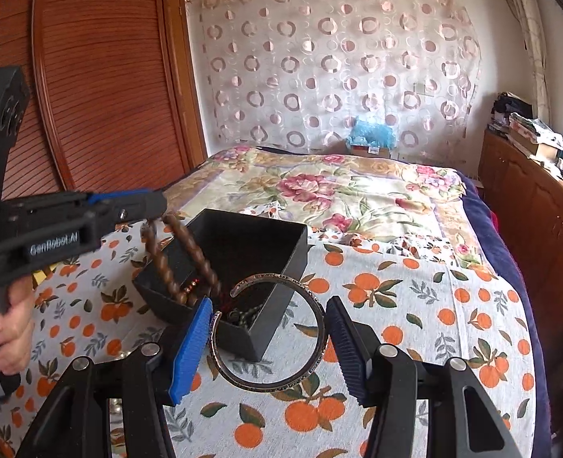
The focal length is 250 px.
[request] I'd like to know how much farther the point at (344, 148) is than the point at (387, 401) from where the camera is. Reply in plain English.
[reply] Approximately 187.6 centimeters.
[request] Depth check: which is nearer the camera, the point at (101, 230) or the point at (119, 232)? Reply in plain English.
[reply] The point at (101, 230), it seems.
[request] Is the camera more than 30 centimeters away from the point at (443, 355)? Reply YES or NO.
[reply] NO
